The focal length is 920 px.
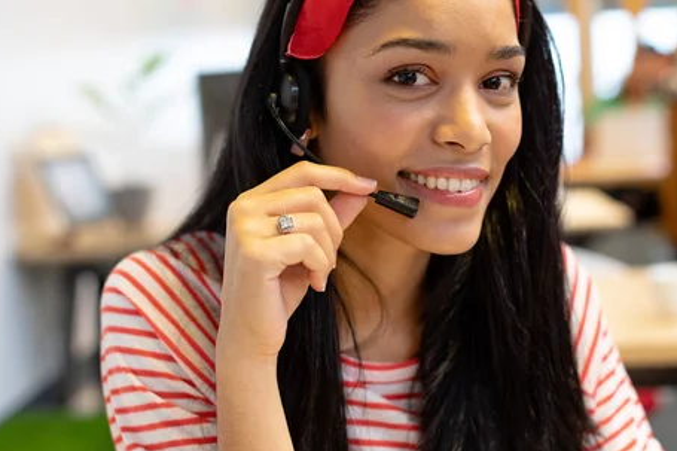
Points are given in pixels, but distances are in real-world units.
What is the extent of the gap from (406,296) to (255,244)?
34 cm

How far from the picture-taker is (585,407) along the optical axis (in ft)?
3.68

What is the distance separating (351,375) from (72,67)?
3482 mm

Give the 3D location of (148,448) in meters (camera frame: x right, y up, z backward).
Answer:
(-0.20, -0.23, -0.96)

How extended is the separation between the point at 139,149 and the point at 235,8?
383 cm

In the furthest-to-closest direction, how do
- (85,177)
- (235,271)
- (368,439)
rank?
(85,177) → (368,439) → (235,271)

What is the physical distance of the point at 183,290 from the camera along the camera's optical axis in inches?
40.3

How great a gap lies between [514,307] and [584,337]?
102mm

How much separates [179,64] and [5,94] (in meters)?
3.14

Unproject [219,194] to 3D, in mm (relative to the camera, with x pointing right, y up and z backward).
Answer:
(-145, 38, -1119)

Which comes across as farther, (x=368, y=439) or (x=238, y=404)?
(x=368, y=439)

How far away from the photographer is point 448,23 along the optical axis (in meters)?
0.92

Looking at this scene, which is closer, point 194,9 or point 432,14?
point 432,14

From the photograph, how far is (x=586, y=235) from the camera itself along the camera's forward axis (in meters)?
4.06

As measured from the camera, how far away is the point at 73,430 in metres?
3.10

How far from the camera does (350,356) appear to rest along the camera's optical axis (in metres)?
1.08

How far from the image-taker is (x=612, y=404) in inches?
44.2

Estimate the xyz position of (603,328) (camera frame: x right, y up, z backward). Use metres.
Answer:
(0.34, -0.13, -1.18)

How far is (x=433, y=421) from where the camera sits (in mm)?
1060

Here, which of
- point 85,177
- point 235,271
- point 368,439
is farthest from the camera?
point 85,177

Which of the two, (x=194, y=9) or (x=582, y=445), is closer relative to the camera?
(x=582, y=445)

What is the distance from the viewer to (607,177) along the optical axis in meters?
5.17

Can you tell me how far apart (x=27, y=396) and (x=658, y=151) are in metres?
3.79
